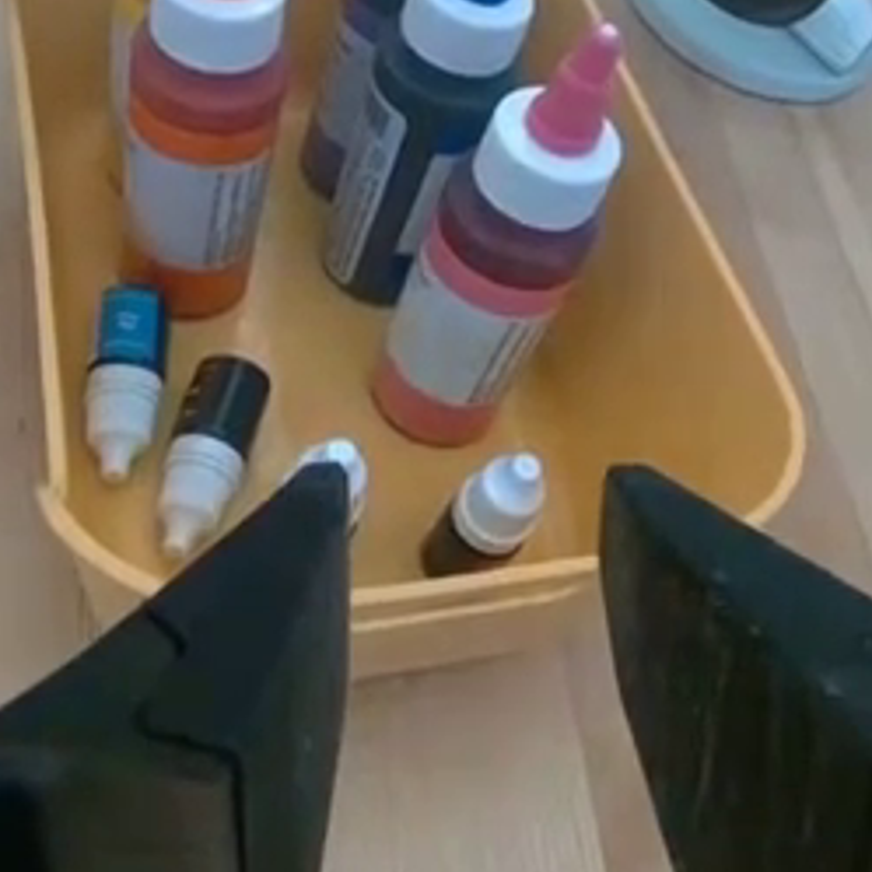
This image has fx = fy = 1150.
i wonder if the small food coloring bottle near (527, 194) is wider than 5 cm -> no
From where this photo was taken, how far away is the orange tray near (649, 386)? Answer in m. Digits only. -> 0.266
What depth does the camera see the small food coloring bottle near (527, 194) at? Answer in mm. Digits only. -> 228
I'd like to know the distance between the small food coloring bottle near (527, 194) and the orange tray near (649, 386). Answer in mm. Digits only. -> 64
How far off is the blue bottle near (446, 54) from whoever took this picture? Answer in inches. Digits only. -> 10.0
